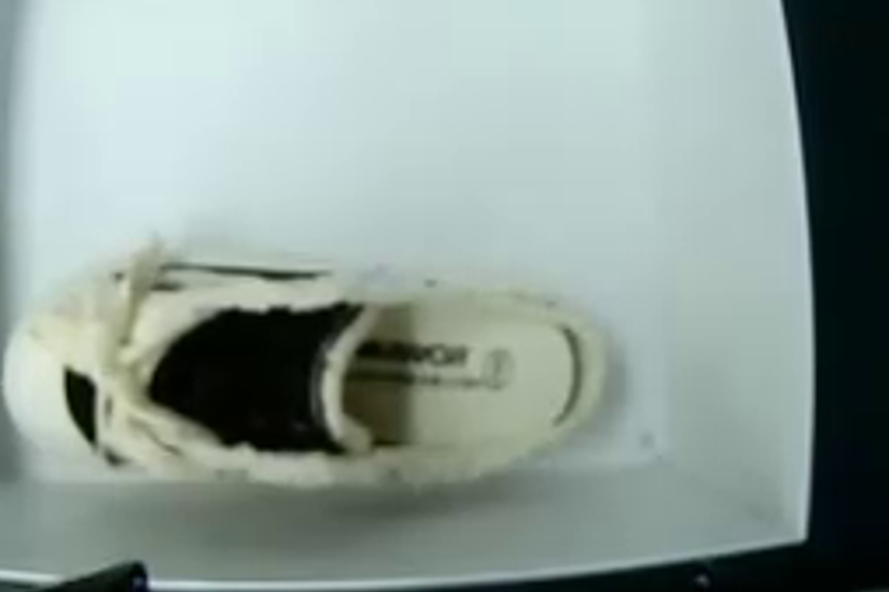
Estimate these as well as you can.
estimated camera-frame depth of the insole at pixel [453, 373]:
12.3 inches.
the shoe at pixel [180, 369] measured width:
2.9 inches.
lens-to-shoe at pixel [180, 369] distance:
11.1 inches.
